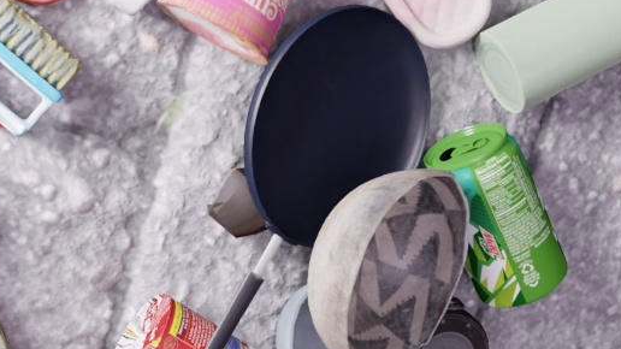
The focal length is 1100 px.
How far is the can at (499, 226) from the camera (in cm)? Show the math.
Opposite edges: (461, 129), (532, 303)
Physical span ≈ 16.1 cm
Apparent span = √((532 - 461)² + (303 - 129)²) = 188 px
Distance = focal length × physical span / apparent span = 1100 × 16.1 / 188 = 94.2 cm
